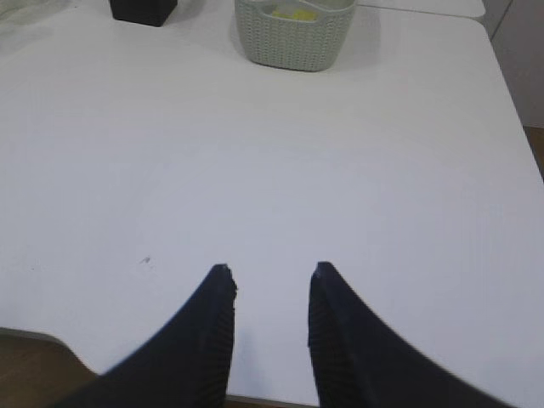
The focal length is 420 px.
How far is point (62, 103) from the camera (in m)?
0.482
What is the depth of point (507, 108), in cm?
52.4
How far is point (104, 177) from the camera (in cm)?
41.8
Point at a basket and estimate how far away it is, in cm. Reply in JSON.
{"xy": [293, 35], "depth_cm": 50.5}
